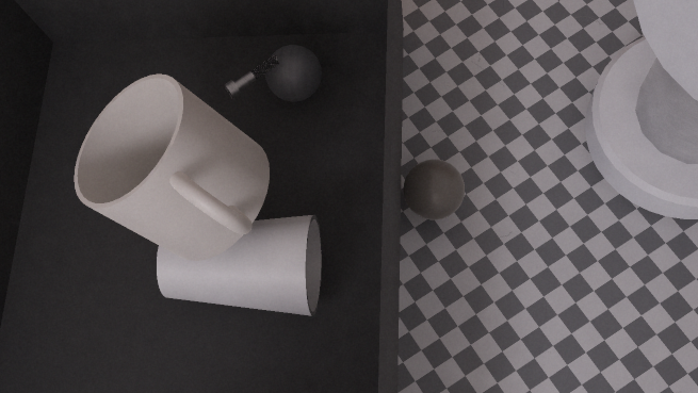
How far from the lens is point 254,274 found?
48.2cm

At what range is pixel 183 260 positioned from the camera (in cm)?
49.3

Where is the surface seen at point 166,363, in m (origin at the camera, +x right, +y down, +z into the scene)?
(-0.130, 0.119, 0.532)

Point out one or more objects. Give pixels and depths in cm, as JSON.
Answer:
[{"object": "cup", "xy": [254, 269], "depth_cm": 48.2}, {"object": "mug", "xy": [185, 161], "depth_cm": 41.8}, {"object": "ball", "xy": [434, 190], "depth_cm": 51.2}]

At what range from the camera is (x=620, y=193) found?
0.534 m

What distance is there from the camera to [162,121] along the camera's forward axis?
1.609 feet

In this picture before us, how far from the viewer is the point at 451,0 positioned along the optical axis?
60.7 cm

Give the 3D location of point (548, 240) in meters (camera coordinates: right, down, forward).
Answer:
(0.140, 0.031, 0.535)

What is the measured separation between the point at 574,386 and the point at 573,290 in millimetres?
64

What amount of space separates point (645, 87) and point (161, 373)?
1.257ft

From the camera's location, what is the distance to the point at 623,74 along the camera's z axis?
53.2 centimetres

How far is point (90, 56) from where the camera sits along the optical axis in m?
0.624

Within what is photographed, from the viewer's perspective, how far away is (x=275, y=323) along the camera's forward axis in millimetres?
533
